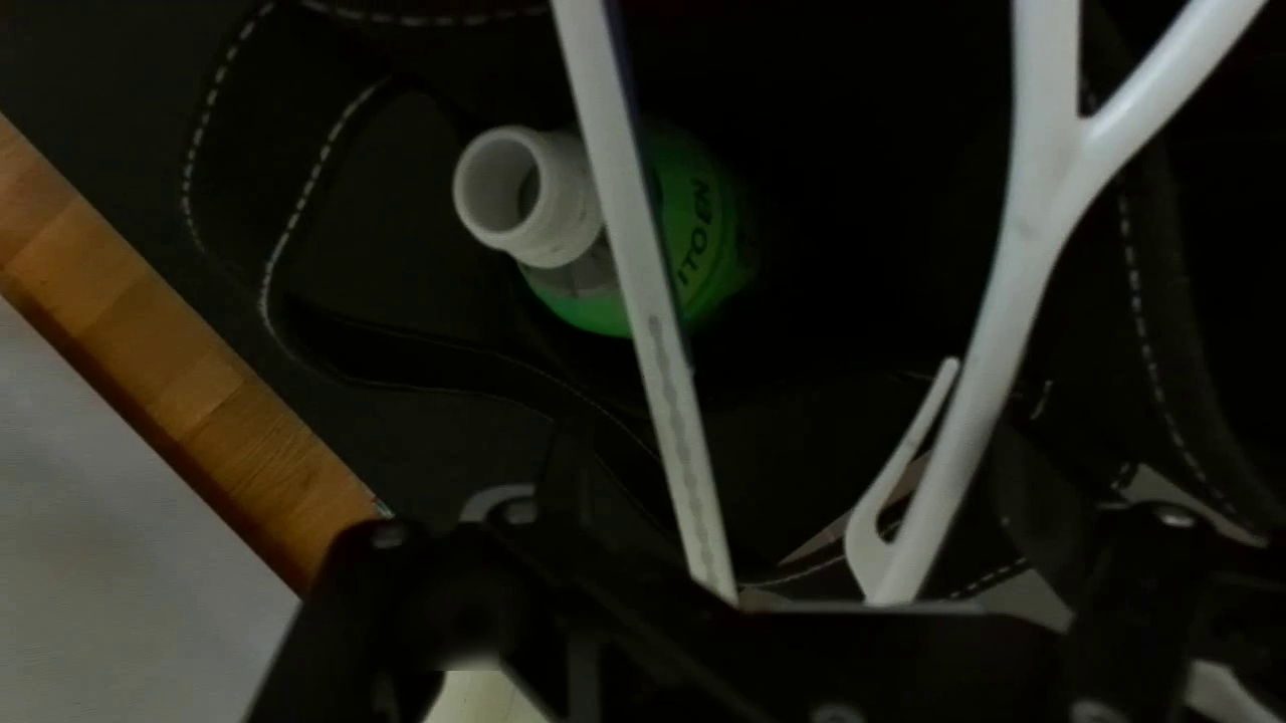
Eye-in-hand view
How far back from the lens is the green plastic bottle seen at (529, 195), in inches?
6.4 inches

